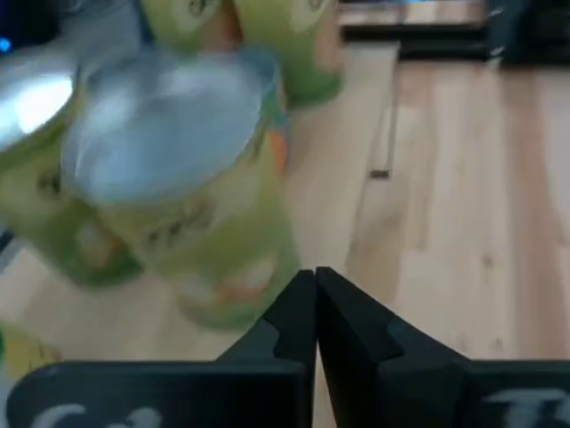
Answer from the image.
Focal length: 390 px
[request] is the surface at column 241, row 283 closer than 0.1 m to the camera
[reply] no
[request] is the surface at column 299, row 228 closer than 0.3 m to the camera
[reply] yes
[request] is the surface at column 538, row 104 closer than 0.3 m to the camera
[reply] no
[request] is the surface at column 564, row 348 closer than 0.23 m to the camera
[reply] no
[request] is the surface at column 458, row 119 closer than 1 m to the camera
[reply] yes
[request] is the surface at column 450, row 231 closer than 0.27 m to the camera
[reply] no
